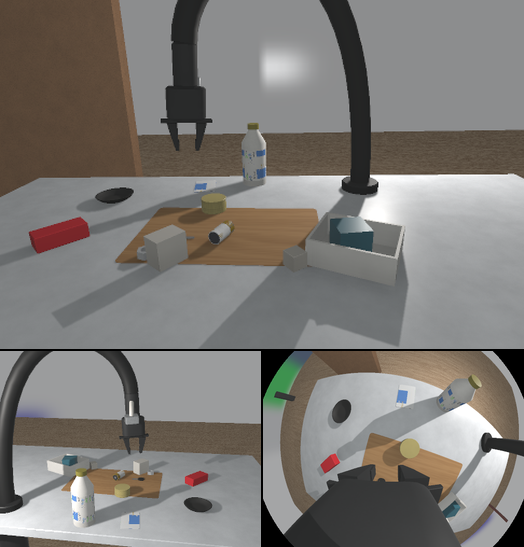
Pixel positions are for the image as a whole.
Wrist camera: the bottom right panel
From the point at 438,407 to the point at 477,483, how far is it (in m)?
0.406

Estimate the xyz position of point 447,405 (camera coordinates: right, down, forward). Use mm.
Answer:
(151, -123, 190)

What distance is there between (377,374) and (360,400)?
4.86 inches

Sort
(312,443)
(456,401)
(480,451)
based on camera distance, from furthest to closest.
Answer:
(312,443), (480,451), (456,401)

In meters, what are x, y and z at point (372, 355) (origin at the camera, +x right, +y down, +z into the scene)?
(-0.213, -0.939, 0.492)

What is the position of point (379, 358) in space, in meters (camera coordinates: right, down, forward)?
(-0.224, -1.388, 0.808)

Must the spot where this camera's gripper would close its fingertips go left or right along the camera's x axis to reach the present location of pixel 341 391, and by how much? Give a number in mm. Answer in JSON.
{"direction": "left", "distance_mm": 196}

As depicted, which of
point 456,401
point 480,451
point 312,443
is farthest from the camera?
point 312,443

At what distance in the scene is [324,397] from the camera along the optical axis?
25.2 centimetres

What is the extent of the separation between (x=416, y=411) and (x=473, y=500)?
1.797 ft

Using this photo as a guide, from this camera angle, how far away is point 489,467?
24.3 cm

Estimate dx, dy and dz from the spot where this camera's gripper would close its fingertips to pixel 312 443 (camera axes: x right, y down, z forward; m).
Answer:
(-0.376, -0.057, 0.163)

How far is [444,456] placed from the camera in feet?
0.834

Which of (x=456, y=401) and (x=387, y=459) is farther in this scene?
(x=387, y=459)

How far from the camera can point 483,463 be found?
245 mm

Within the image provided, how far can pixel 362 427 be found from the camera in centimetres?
26.0

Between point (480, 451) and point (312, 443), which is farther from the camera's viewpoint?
point (312, 443)

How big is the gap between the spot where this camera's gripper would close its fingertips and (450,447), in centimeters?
24.2

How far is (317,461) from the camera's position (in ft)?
0.958

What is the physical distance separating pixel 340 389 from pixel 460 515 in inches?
34.41

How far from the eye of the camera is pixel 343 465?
0.282m

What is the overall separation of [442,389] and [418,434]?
1.109 m

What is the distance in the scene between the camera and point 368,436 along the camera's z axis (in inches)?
10.34

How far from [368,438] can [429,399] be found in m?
0.234

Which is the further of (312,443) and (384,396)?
(312,443)

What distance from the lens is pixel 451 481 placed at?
264 mm
